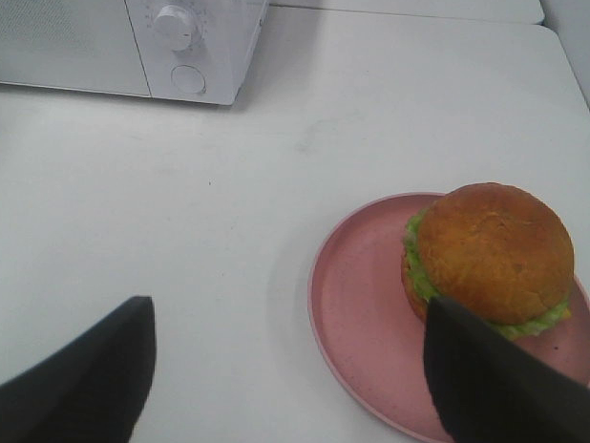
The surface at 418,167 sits 0.48m from the camera.
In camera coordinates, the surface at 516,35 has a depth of 0.63m.
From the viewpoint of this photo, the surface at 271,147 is 0.49m away.
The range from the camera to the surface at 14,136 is 0.50m.
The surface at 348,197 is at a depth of 0.45m.
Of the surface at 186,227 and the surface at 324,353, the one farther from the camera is the surface at 186,227.
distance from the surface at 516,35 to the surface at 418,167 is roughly 0.30m
